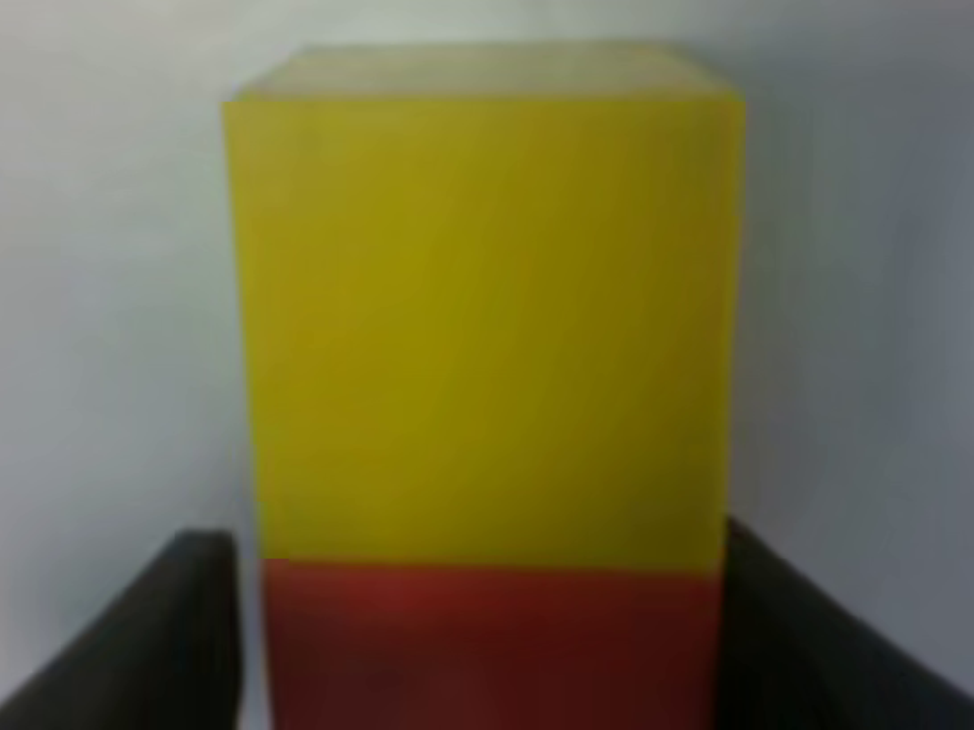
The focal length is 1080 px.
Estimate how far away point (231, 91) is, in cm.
12.0
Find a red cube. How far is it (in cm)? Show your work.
Location: (484, 647)
Opposite edges: (270, 644), (716, 644)
Apparent span = 716 − 270 = 446 px
True span ≈ 4.2 cm
Depth = focal length × true span / apparent span = 1080 × 4.2 / 446 = 10.2 cm
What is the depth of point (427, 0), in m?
0.117
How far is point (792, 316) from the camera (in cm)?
12.6
